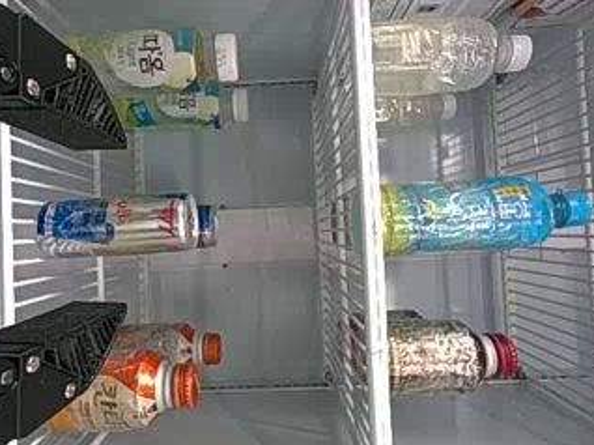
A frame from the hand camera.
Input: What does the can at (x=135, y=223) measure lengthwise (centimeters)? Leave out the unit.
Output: 13.6
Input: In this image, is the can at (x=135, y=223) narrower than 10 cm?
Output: Yes
